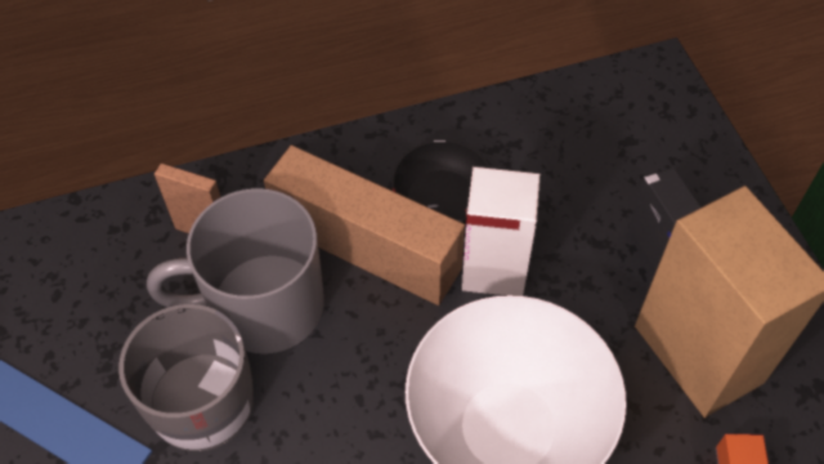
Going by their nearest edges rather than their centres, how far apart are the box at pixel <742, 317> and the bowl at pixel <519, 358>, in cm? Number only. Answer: 5.0
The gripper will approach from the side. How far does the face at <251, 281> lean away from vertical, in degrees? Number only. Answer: 90
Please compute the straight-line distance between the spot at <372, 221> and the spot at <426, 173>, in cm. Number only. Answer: 10.2
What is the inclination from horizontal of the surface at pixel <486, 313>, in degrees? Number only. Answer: 64
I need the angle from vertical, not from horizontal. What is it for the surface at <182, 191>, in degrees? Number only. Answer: 0
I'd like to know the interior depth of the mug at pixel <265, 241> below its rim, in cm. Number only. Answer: 7.7
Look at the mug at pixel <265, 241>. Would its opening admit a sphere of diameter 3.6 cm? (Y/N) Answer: Y
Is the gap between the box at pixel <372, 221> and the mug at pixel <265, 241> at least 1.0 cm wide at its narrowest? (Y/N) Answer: Y
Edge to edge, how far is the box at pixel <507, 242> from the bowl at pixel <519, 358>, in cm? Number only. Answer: 3.3
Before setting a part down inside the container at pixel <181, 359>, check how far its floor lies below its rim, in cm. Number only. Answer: 6.0
